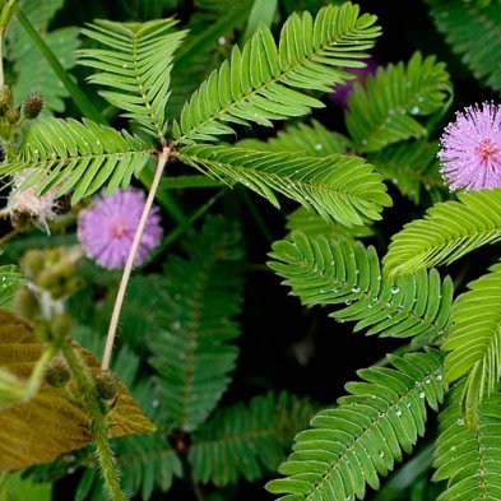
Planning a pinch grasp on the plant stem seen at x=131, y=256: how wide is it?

roughly 0.1 cm

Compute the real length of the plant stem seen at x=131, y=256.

roughly 4.2 cm

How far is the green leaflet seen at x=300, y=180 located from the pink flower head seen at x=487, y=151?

roughly 3.7 cm

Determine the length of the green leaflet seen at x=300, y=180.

roughly 4.1 cm

